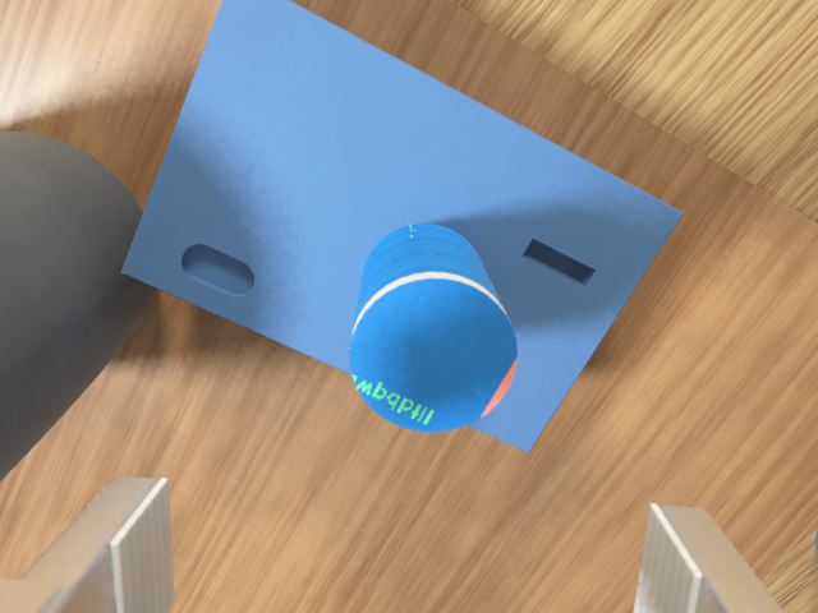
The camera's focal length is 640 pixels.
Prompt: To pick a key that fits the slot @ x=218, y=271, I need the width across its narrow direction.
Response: 1.2 cm.

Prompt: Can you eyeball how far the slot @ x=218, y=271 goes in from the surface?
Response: 0.3 cm.

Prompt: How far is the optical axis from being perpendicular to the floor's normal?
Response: 71°.

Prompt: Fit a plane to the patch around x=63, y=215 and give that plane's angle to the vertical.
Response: 2°.

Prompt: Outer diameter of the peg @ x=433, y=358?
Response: 3.8 cm.

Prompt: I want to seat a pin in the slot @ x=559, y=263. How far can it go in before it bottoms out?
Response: 0.7 cm.

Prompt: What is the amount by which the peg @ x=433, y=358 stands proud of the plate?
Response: 5.6 cm.

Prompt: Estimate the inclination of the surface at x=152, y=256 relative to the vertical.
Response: 90°.

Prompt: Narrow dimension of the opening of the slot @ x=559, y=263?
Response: 0.6 cm.

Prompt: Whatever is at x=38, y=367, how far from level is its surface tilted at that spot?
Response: 89°.

